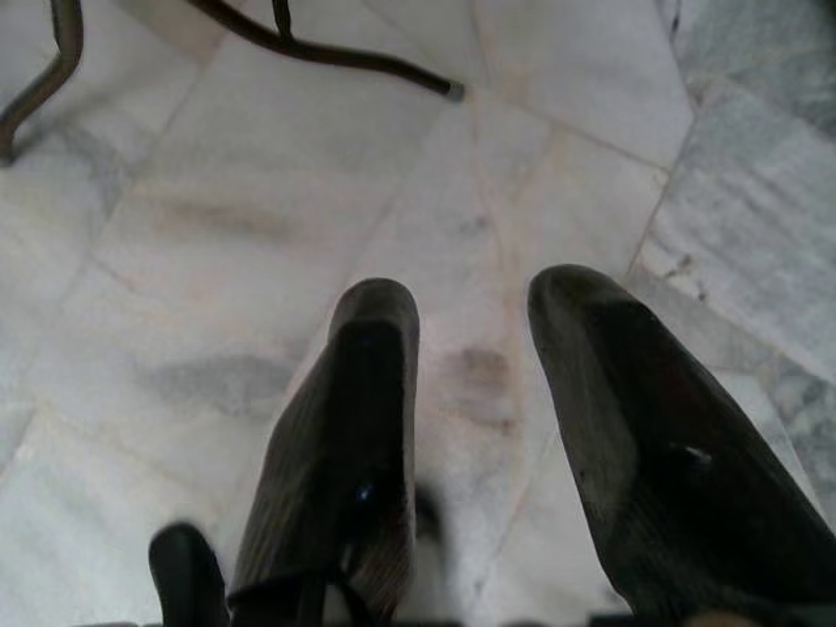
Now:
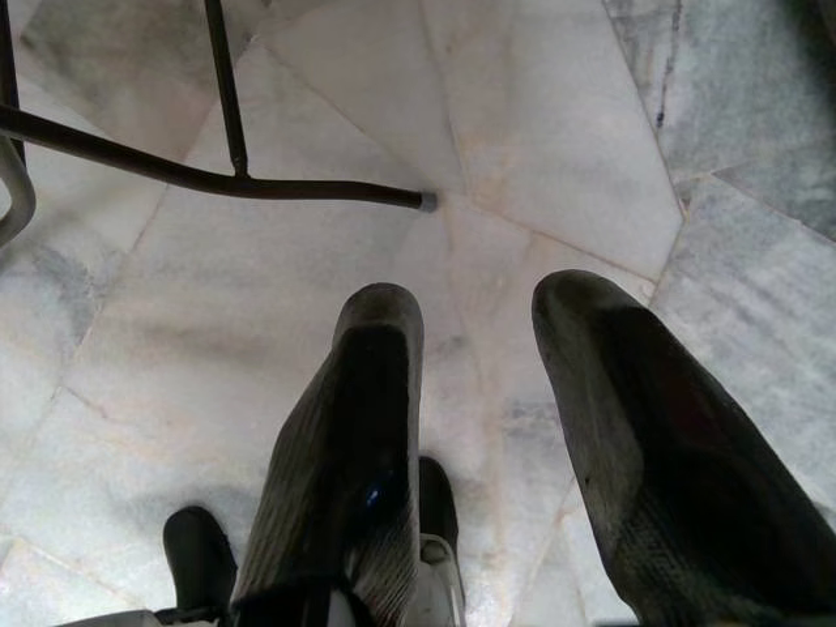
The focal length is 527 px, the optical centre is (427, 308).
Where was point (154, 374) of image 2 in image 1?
[182, 249]
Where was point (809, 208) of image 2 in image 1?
[813, 108]
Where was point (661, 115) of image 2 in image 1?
[676, 20]
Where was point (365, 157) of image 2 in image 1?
[393, 52]
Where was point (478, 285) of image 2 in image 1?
[501, 171]
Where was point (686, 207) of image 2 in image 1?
[698, 105]
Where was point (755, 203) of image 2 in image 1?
[763, 102]
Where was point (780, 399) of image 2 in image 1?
[785, 282]
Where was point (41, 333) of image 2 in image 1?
[69, 210]
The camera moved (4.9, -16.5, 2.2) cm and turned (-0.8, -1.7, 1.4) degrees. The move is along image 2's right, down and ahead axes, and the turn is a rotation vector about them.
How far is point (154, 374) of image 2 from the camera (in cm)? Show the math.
Match in image 1: (182, 249)
Lens distortion: small
With the camera's turn undone = (182, 249) rotated by (0.8, 1.7, -1.4) degrees = (199, 248)
Disparity in y = 248 − 374 = -126 px
Pixels from centre = 248 − 308 = -60 px
Depth = (focal length × move down − pixels from centre × move ahead) ÷ disparity = (527 × (-16.5) − (-60) × 2.2) ÷ (-126) = (-8695.5 − (-132)) ÷ (-126) = -8563.5 ÷ (-126) = 68.0 cm
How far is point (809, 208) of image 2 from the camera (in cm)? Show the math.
Match in image 1: (813, 108)
Lens distortion: small
With the camera's turn undone = (813, 108) rotated by (0.8, 1.7, -1.4) degrees = (835, 85)
Disparity in y = 85 − 208 = -123 px
Pixels from centre = 85 − 308 = -223 px
Depth = (focal length × move down − pixels from centre × move ahead) ÷ disparity = (527 × (-16.5) − (-223) × 2.2) ÷ (-123) = (-8695.5 − (-490.6)) ÷ (-123) = -8204.9 ÷ (-123) = 66.7 cm
